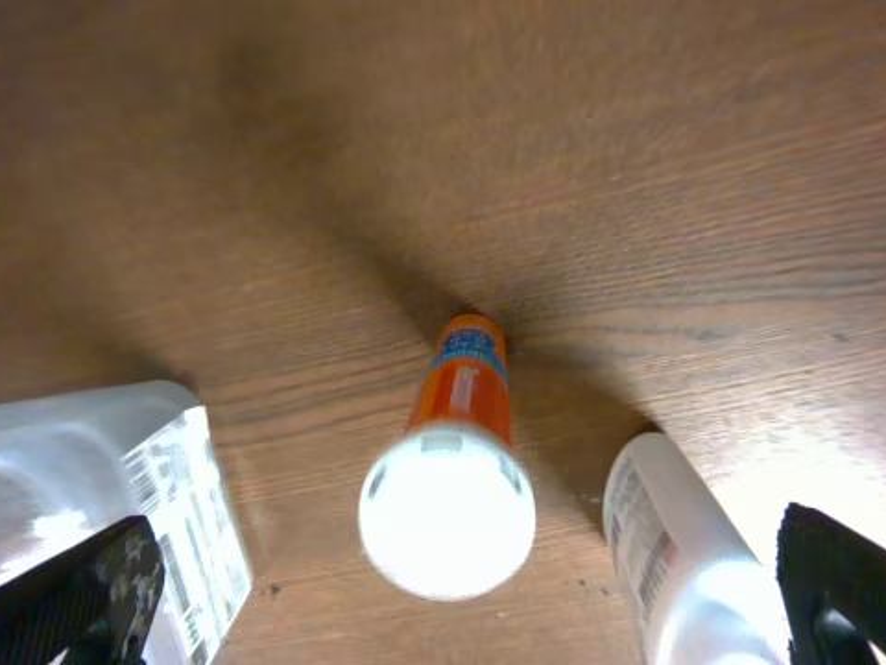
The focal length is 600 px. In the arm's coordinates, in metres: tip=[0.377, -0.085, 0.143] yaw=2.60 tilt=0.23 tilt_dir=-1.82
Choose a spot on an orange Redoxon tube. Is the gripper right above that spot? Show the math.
Orange Redoxon tube: pixel (464, 388)
Spot straight below the gripper: (452, 487)
Error right in the image ≈ 0.001 m
Error up in the image ≈ 0.005 m
Image right, in the arm's axes = (cos(yaw), sin(yaw)) = (cos(2.60), sin(2.60)) = (-0.857, 0.516)
Image up, in the arm's axes = (-sin(yaw), cos(yaw)) = (-0.516, -0.857)
Move = error right × image right + error up × image up = 0.001 × (-0.857, 0.516) + 0.005 × (-0.516, -0.857) = (-0.003, -0.004) m
New position = tip + move = (0.377, -0.085) + (-0.003, -0.004) = (0.374, -0.089) m
Length of the move = √((-0.003)² + (-0.004)²) = 0.005 m
Lined up (within 0.02 m)? 0.005 < 0.02, so yes
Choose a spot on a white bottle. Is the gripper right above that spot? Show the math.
White bottle: pixel (698, 584)
Spot straight below the gripper: (452, 487)
Error right in the image ≈ 0.065 m
Error up in the image ≈ -0.047 m
Image right, in the arm's axes = (cos(yaw), sin(yaw)) = (cos(2.60), sin(2.60)) = (-0.857, 0.516)
Image up, in the arm's axes = (-sin(yaw), cos(yaw)) = (-0.516, -0.857)
Move = error right × image right + error up × image up = 0.065 × (-0.857, 0.516) + (-0.047) × (-0.516, -0.857) = (-0.031, 0.074) m
New position = tip + move = (0.377, -0.085) + (-0.031, 0.074) = (0.346, -0.011) m
Length of the move = √((-0.031)² + 0.074²) = 0.080 m
Lined up (within 0.02 m)? 0.080 ≥ 0.02, so no
